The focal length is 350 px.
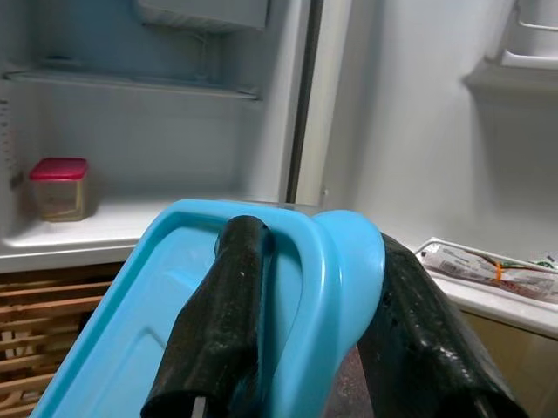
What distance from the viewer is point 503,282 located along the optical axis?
16.09 inches

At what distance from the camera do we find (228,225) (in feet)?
0.31

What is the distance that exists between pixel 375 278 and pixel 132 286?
120 millimetres

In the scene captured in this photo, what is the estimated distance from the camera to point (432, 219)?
439 millimetres

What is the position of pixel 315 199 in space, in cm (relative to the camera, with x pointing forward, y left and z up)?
(46.5, -4.6, 0.6)

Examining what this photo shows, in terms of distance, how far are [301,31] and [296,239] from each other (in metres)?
0.45

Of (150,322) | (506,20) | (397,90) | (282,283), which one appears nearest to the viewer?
(282,283)

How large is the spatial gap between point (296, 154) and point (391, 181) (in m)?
0.14

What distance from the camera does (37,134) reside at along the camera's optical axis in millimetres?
525

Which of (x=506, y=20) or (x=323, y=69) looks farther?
(x=323, y=69)

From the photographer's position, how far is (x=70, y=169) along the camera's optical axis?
49.1cm

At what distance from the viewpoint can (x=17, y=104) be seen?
0.47m

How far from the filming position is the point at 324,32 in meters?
0.42

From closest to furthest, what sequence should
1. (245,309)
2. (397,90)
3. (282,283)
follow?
(245,309)
(282,283)
(397,90)

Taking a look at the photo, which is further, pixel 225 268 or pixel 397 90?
pixel 397 90

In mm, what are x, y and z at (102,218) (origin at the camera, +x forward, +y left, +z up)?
(515, 260, -20)

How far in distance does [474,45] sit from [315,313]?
419mm

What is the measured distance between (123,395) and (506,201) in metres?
0.43

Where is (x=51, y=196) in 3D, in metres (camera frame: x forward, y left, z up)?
(0.471, 0.308, 0.011)

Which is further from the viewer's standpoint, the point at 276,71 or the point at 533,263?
the point at 276,71

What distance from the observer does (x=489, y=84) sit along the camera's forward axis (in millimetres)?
382

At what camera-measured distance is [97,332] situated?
15.0cm

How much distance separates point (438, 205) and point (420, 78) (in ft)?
0.50
